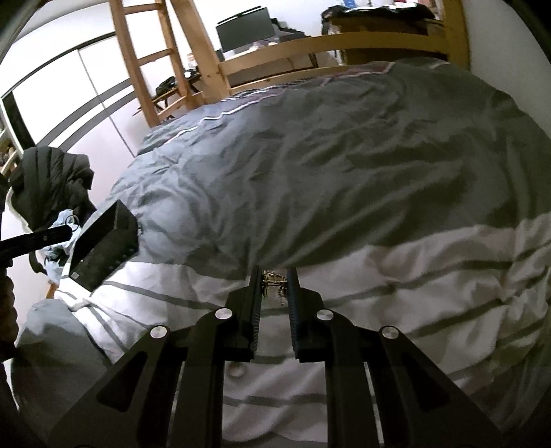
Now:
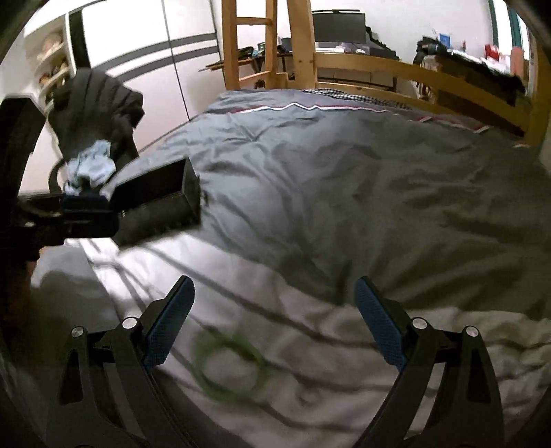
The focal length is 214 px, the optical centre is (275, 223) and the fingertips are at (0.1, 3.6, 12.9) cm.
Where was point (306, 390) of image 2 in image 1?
[232, 366]
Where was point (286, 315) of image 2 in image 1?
[198, 300]
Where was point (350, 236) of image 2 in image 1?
[248, 214]
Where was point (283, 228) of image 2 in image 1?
[191, 229]
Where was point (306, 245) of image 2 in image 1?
[212, 236]
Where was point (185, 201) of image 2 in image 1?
[119, 235]
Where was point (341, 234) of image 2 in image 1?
[239, 216]
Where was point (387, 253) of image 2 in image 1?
[284, 218]
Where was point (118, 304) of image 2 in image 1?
[92, 334]
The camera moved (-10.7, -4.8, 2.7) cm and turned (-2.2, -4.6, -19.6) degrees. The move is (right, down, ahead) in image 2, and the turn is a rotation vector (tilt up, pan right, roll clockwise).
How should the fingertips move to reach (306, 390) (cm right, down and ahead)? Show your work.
Same point in image 1: (232, 366)
Lens distortion: too large to triangulate
Depth by eye: about 16.4 cm
Right of the camera: about 3.1 cm
Down from the camera: about 16.8 cm
Offset = (right, down, depth) - fingertips = (3.1, 16.8, 16.4) - (0.1, 3.6, 12.9) = (3.0, 13.2, 3.5) cm
Between the fingers? no
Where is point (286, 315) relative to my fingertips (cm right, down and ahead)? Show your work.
Same point in image 1: (198, 300)
Lens distortion: too large to triangulate
Depth by eye: about 21.4 cm
Right of the camera: about 1.1 cm
Down from the camera: about 10.0 cm
Offset = (right, down, depth) - fingertips = (1.1, 10.0, 21.4) - (0.1, 3.6, 12.9) = (1.0, 6.4, 8.5) cm
Between the fingers? no
